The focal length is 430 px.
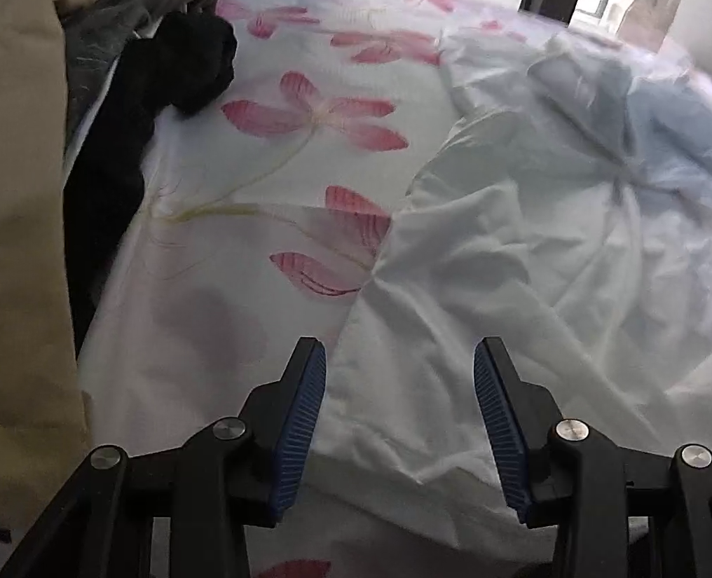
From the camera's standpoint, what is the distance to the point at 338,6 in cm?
37.4

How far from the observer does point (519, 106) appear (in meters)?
0.258

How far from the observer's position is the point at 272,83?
0.253 meters

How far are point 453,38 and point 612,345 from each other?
29.0 cm

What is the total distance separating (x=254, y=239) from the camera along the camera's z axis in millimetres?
171

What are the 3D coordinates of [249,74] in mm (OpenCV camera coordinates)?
(-74, -140, 256)

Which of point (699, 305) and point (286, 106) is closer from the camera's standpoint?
point (699, 305)

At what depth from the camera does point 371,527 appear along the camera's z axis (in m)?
0.117

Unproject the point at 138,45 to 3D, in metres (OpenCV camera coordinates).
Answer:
(-0.095, -0.098, 0.144)

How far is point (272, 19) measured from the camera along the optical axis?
323mm

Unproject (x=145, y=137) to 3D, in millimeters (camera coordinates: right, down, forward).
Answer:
(-91, -61, 159)

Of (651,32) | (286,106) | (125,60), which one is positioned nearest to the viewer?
(125,60)

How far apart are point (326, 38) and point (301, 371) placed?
30.8cm

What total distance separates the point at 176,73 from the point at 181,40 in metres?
0.021

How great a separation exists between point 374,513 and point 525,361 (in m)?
0.075

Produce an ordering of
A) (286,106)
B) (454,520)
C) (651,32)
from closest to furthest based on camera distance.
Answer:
(454,520), (286,106), (651,32)

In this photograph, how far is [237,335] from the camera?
0.144 m

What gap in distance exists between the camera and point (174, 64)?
0.179 m

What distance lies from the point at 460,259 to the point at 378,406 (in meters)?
0.072

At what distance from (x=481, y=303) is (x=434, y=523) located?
3.30 inches

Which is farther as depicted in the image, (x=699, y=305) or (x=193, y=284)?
(x=699, y=305)

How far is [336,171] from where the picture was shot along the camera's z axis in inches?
8.10

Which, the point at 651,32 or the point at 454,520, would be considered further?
the point at 651,32
